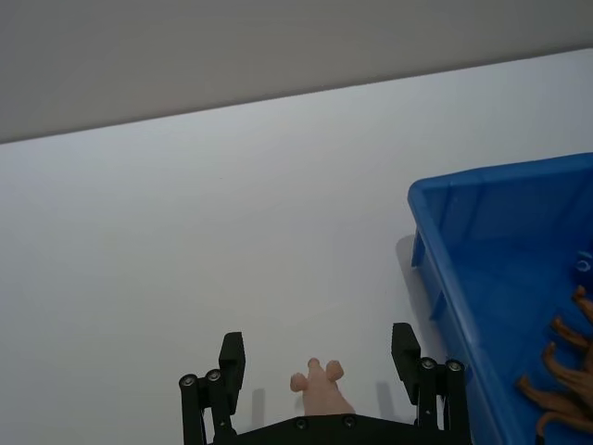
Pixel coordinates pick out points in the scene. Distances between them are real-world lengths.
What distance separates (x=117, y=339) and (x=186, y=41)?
0.318 meters

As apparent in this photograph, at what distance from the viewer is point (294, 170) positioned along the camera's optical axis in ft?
1.200

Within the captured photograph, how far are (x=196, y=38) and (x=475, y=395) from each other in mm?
414

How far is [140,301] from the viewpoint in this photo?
0.906 feet

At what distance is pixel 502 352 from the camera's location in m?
0.222

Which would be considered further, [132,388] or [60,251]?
[60,251]

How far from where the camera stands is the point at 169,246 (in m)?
0.311

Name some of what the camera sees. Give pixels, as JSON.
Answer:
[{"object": "pink pig", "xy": [315, 384]}]

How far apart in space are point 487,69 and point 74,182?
20.07 inches

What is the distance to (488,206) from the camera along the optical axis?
248 millimetres

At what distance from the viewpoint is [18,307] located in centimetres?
28.0

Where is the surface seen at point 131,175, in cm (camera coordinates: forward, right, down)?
(37.9, -17.4, -4.3)

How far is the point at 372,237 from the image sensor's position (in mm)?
299

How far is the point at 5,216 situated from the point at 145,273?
6.97 inches

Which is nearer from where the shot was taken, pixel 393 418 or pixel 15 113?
pixel 393 418

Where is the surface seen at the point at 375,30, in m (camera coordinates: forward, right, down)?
(0.423, 0.091, -0.218)

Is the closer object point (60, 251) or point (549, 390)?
point (549, 390)

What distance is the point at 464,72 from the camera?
0.466 m
